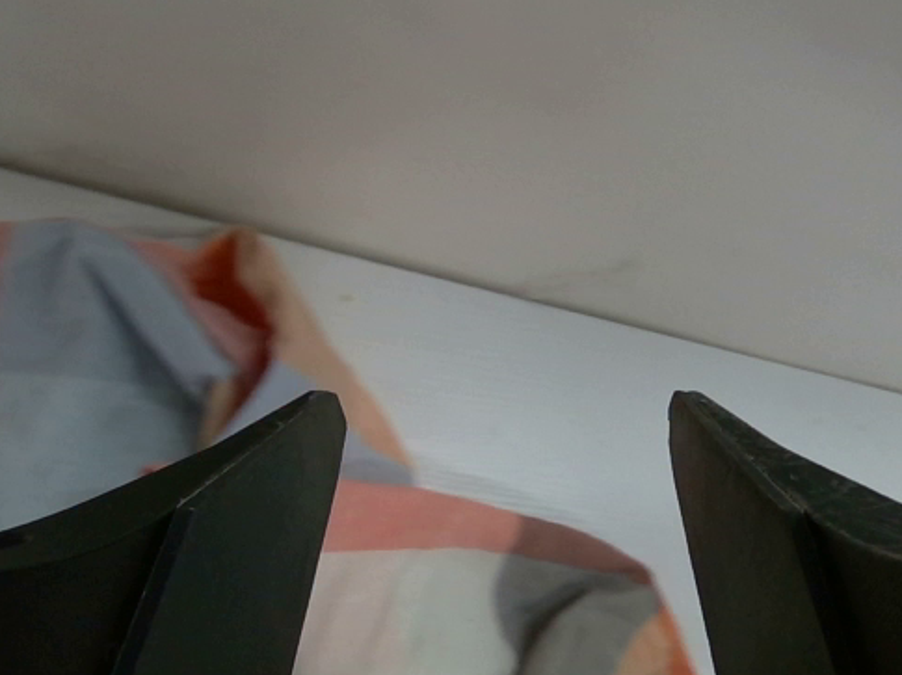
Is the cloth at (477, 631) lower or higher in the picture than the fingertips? Lower.
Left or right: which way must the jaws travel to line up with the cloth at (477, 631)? Left.
